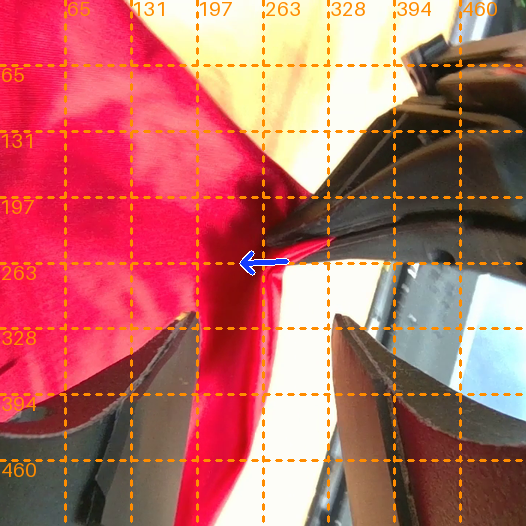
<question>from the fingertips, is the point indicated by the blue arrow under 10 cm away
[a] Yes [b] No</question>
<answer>a</answer>
